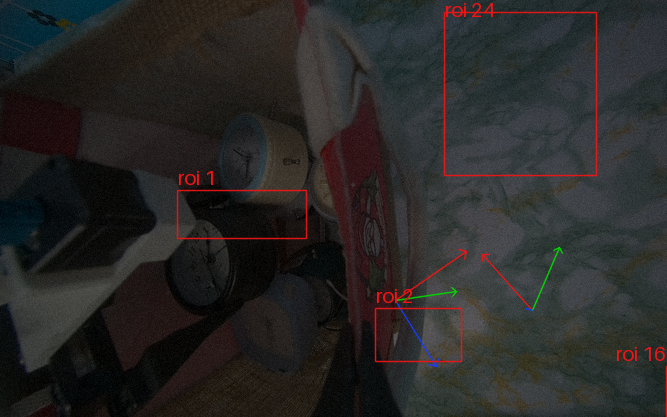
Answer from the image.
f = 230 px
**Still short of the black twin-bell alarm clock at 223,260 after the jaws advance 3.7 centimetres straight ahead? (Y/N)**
Y

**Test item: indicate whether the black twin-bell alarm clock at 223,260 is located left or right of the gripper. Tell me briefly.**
Left for the black twin-bell alarm clock at 223,260.

